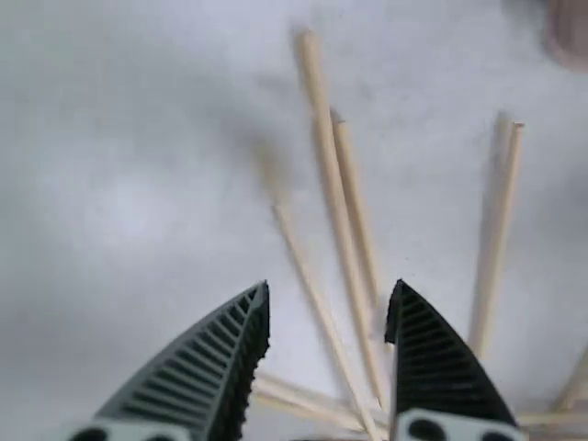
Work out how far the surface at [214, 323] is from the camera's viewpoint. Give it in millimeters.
Approx. 108 mm.
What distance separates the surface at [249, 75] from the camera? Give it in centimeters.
Approx. 14.8 cm.
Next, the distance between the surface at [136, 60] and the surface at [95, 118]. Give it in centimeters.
Approx. 2.8 cm.
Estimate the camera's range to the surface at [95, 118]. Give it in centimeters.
Approx. 15.5 cm.
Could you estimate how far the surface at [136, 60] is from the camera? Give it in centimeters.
Approx. 14.5 cm.
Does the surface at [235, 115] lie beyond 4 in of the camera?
Yes.
